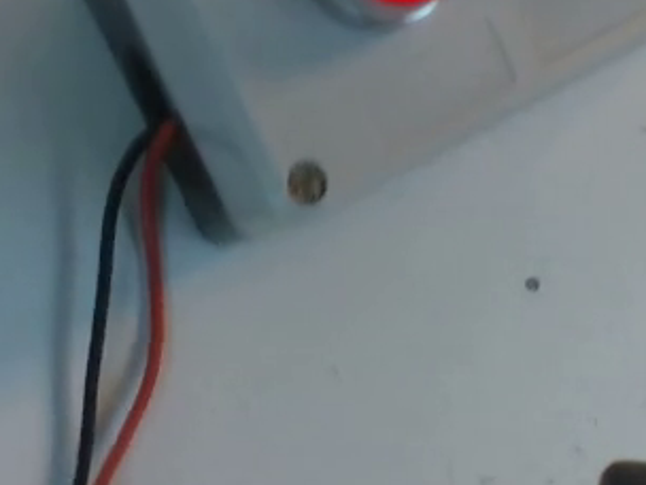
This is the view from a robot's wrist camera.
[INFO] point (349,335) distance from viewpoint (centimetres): 28.9
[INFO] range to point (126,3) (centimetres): 24.8
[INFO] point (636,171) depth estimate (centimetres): 31.0
